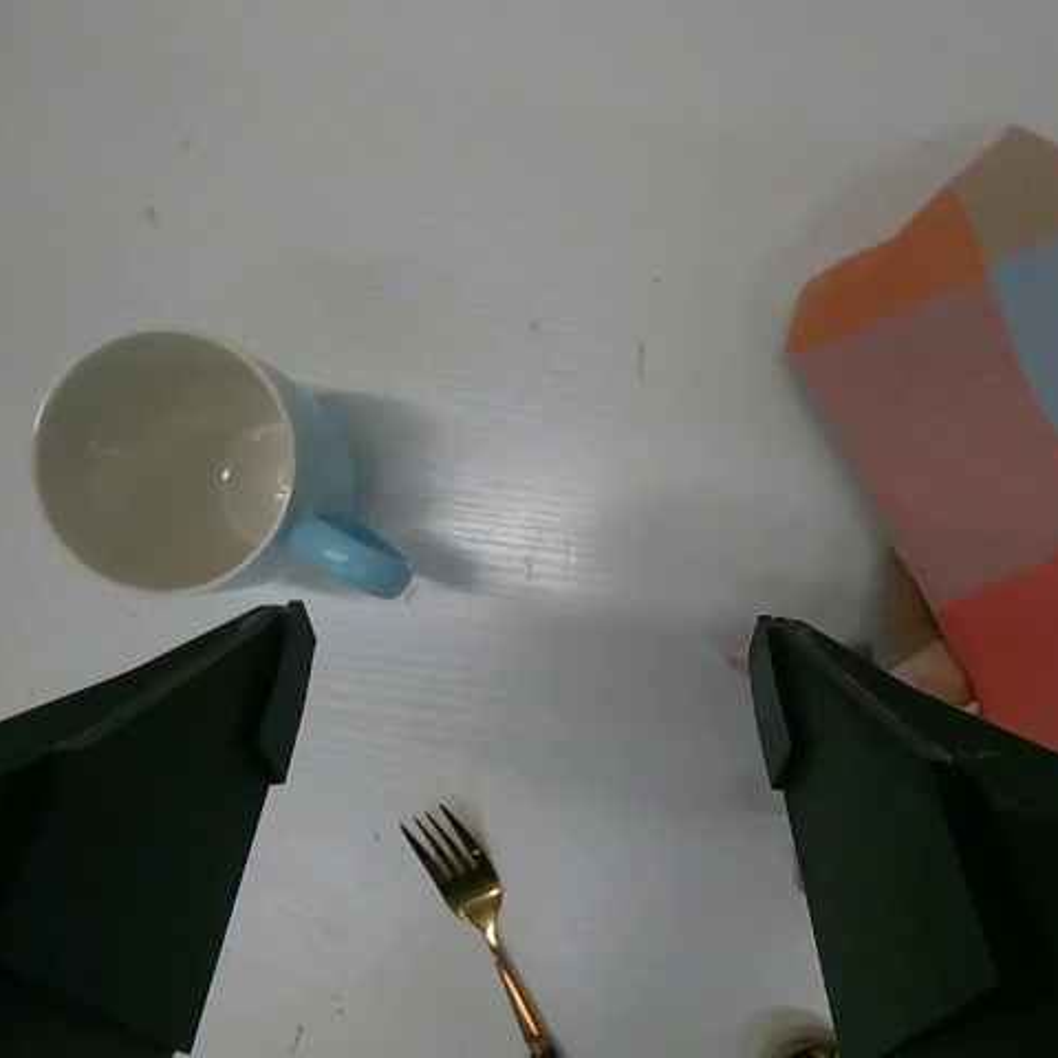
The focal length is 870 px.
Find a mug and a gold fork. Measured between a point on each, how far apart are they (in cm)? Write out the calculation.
Mug: at (190, 468), depth ≈ 32.3 cm
Gold fork: at (463, 876), depth ≈ 34.1 cm
Difference across the image ≈ 18.9 cm
Depth difference = 34.1 - 32.3 = 1.8 cm
Distance = sqrt(difference across the image^2 + depth difference^2) = sqrt(18.9^2 + 1.8^2) = 19.0 cm
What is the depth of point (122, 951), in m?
0.095
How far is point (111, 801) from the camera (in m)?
0.092
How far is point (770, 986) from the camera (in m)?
0.336
